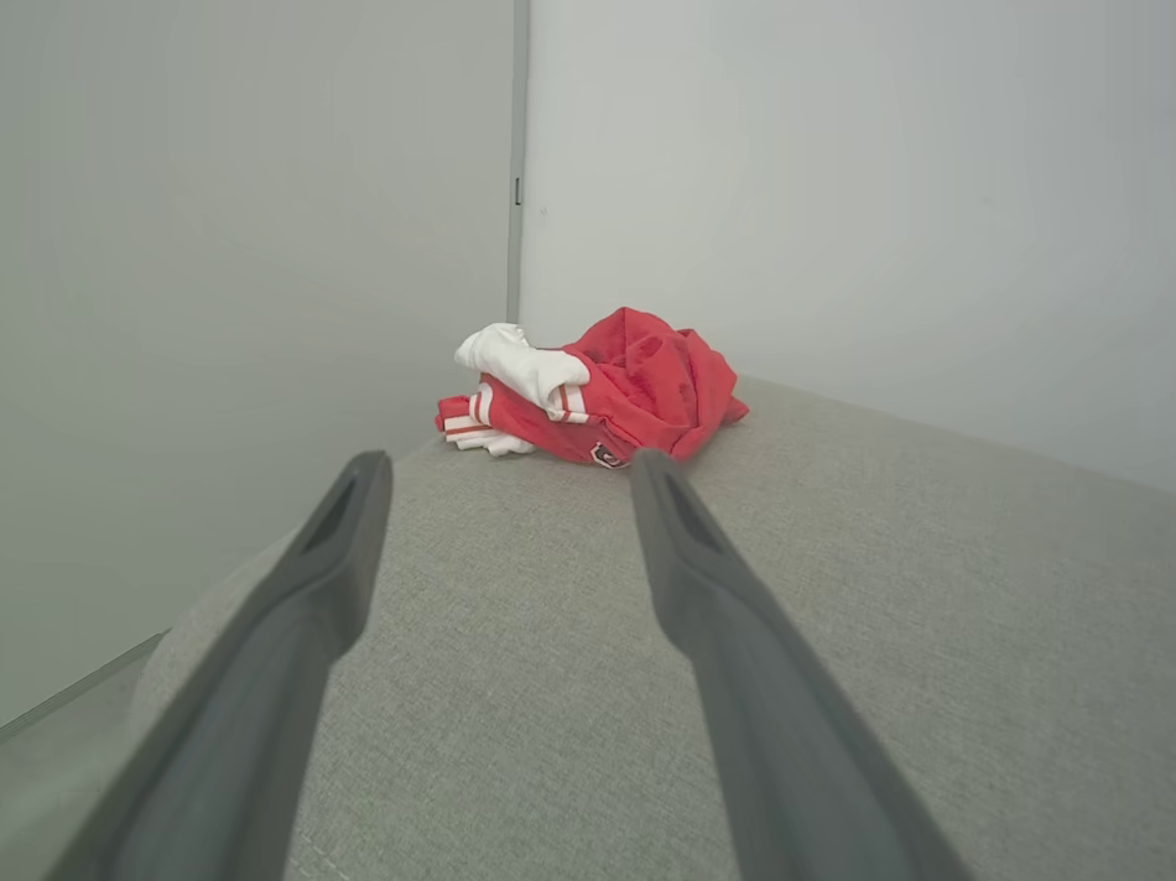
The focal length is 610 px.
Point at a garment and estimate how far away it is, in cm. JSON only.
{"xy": [604, 397], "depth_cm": 38.1}
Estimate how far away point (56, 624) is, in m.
0.527
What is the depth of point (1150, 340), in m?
0.543
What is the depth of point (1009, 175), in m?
0.565
